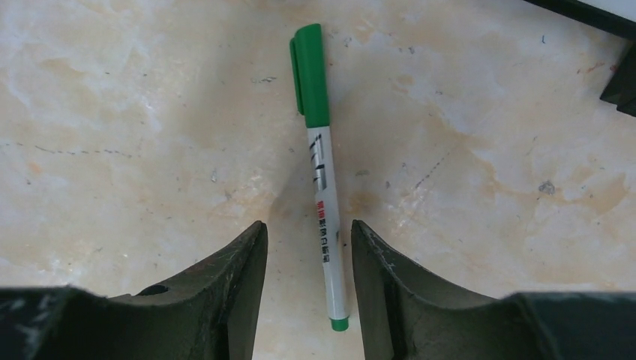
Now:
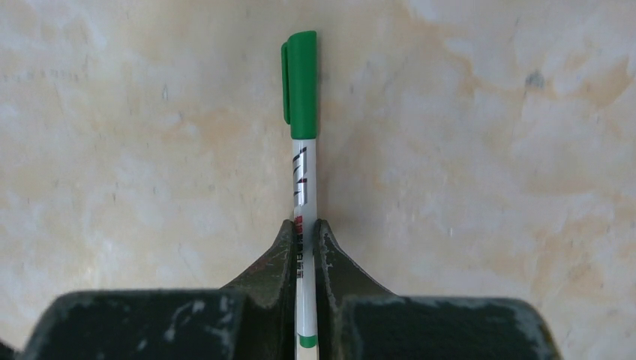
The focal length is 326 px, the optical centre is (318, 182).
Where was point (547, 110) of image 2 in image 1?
[555, 213]
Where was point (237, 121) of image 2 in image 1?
[279, 206]
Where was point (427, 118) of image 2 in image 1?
[452, 213]
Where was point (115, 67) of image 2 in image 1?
[166, 150]
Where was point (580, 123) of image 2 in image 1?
[583, 225]
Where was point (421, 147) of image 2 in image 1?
[445, 238]
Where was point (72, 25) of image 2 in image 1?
[128, 110]
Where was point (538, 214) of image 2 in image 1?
hidden
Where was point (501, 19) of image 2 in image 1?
[521, 135]
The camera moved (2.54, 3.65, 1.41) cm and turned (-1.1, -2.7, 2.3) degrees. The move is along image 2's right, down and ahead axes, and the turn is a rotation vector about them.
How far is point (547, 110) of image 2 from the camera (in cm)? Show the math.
Match in image 1: (555, 213)
Lens distortion: small
Corrected for the turn = (555, 213) rotated by (1.1, 2.7, -2.3) degrees = (580, 198)
Shift in y = 198 − 110 = 88 px
Pixels from centre = 198 − 182 = 16 px
Depth = (focal length × move down − pixels from centre × move ahead) / shift = (326 × 3.65 − 16 × 1.41) / 88 = (1189.9 − 22.56) / 88 = 1167.34 / 88 = 13.3 cm
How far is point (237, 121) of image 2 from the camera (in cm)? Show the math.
Match in image 1: (279, 206)
Lens distortion: small
Corrected for the turn = (279, 206) rotated by (1.1, 2.7, -2.3) degrees = (295, 201)
Shift in y = 201 − 121 = 80 px
Pixels from centre = 201 − 182 = 19 px
Depth = (focal length × move down − pixels from centre × move ahead) / shift = (326 × 3.65 − 19 × 1.41) / 80 = (1189.9 − 26.79) / 80 = 1163.11 / 80 = 14.5 cm
